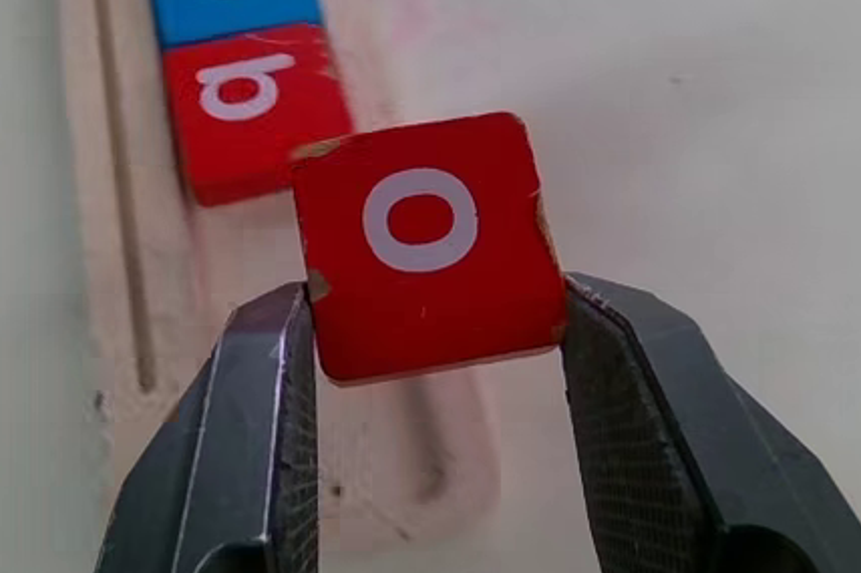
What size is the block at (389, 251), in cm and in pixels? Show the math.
Actual size: about 3.0 cm
Opposite edges: (306, 266), (544, 226)
Size in the image = sqrt((544 - 306)^2 + (266 - 226)^2) = 241 px
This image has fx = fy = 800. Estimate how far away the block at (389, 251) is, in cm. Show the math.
Depth = focal length * actual size / size in the image = 800 * 3.0 / 241 = 10.0 cm
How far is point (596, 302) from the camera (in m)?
0.088
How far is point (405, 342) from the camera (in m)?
0.096
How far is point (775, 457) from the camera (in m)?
0.063
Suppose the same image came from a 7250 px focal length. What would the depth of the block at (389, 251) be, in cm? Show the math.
Depth = focal length * actual size / size in the image = 7250 * 3.0 / 241 = 90.2 cm
